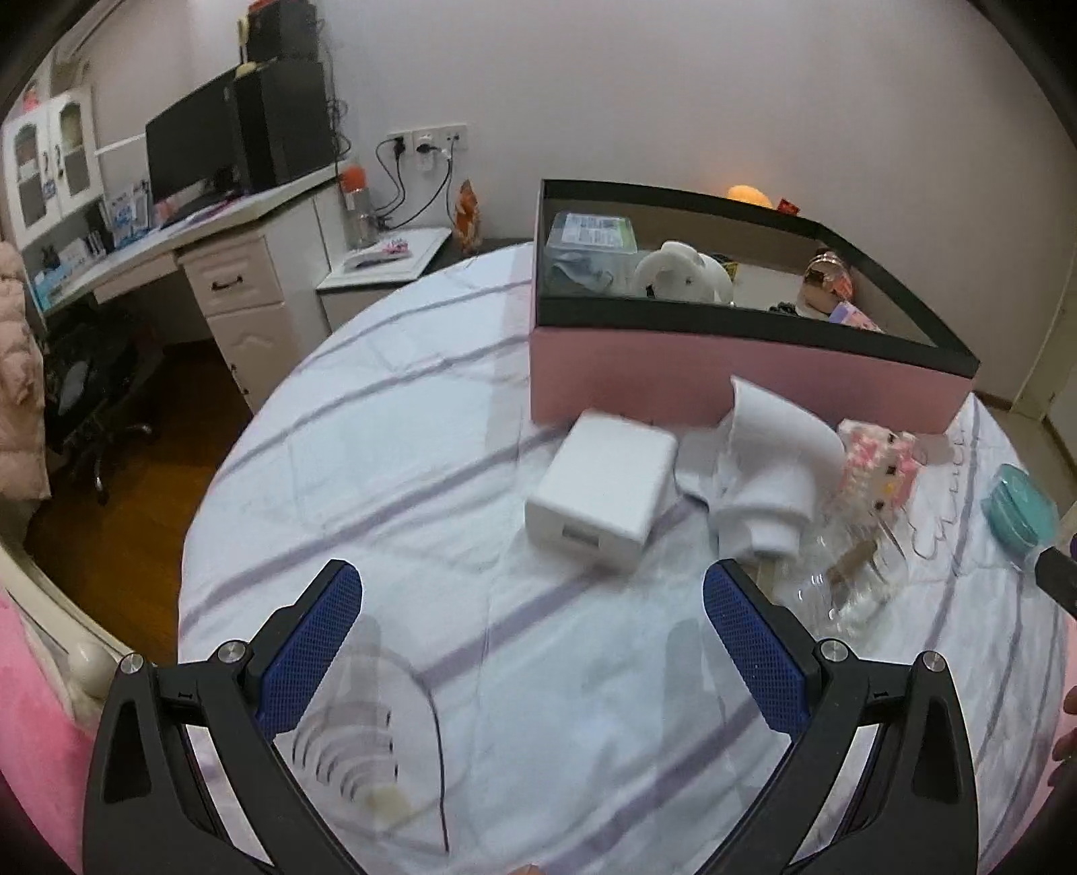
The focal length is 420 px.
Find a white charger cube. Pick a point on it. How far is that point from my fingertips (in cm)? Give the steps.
Where the fingertips would meet: at (527, 551), depth ≈ 13.1 cm
White charger cube: at (596, 499), depth ≈ 12.6 cm
Forward = object depth - fingertip depth = 12.6 - 13.1 = -0.5 cm
Right of the fingertips ≈ 2.1 cm
Down from the fingertips ≈ -1.8 cm
Straight-line distance = sqrt(forward^2 + right^2 + down^2) = sqrt((-0.5)^2 + 2.1^2 + (-1.8)^2) = 2.8 cm
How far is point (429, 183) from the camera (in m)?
1.078
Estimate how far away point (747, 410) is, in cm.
11.3
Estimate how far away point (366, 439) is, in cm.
17.0
